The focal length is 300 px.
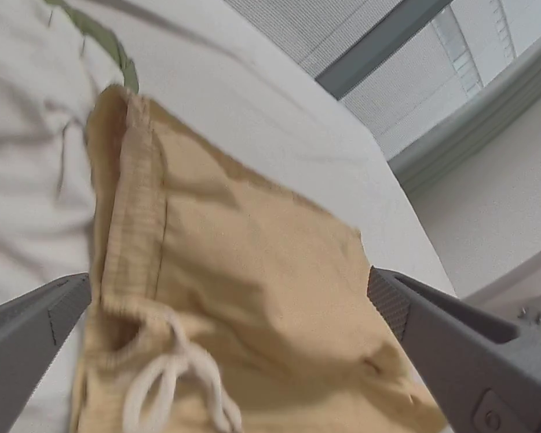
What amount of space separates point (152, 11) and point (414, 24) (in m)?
1.25

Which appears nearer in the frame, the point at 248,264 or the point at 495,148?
the point at 248,264

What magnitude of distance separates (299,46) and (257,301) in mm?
1342

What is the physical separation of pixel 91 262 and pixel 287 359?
0.452 feet

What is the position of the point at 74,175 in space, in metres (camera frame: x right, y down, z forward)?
(-0.105, -0.017, 0.141)

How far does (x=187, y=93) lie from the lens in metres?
0.34

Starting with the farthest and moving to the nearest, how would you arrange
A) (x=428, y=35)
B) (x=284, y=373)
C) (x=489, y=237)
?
(x=489, y=237), (x=428, y=35), (x=284, y=373)

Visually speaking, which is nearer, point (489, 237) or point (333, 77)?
point (333, 77)

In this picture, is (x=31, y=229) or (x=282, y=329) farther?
(x=282, y=329)

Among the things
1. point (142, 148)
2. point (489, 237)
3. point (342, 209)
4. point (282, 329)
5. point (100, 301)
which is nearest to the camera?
point (100, 301)

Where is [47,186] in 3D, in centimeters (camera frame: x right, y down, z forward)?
(-11.2, -0.9, 12.9)

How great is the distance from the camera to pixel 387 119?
65.62 inches

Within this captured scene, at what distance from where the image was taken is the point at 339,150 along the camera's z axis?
0.78 meters

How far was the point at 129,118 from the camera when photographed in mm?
162

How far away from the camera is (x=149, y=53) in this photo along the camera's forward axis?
31.7cm

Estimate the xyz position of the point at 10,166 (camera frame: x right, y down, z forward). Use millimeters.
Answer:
(-126, -16, 114)

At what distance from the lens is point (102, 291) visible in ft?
0.46

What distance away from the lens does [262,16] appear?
1.07 m

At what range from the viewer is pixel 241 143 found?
1.268ft

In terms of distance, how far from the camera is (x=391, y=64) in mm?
1357

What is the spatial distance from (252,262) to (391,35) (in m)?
1.42

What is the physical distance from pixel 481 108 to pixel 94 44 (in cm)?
194.9

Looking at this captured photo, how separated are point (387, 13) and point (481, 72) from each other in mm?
829
